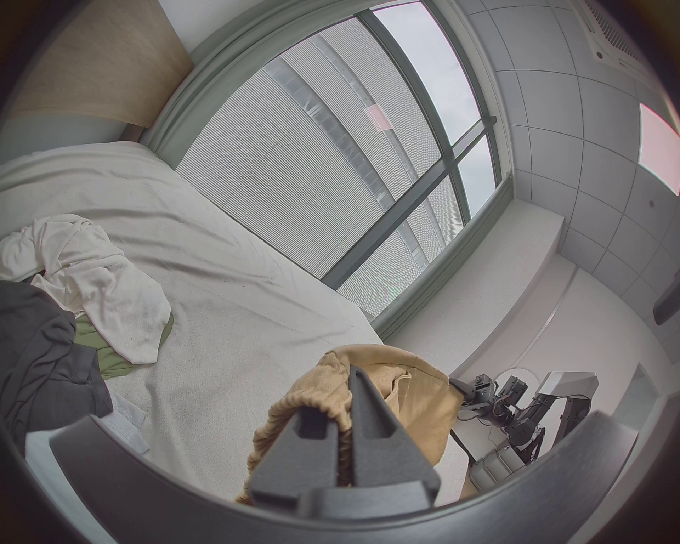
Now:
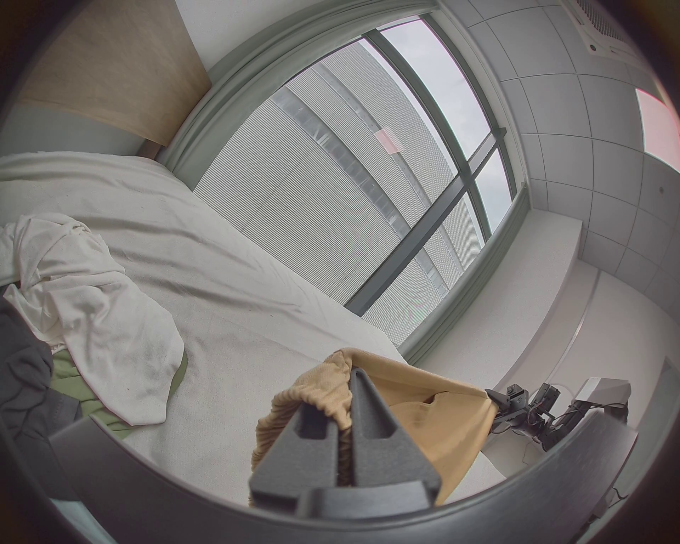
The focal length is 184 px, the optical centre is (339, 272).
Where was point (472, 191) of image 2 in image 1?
[453, 175]
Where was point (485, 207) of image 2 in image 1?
[466, 191]
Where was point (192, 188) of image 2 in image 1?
[175, 167]
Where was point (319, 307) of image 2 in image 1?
[292, 280]
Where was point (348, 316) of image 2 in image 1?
[322, 290]
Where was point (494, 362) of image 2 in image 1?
[462, 340]
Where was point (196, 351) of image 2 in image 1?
[180, 312]
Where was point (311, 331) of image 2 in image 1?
[280, 300]
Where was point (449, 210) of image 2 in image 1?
[430, 191]
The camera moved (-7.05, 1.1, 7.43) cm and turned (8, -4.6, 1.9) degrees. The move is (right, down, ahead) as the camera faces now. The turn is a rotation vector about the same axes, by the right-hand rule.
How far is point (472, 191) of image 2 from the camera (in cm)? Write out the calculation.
In image 1: (453, 175)
Lens distortion: too large to triangulate
Depth ≈ 147.7 cm
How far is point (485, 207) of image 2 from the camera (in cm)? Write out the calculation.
In image 1: (466, 191)
Lens distortion: too large to triangulate
Depth ≈ 163.4 cm
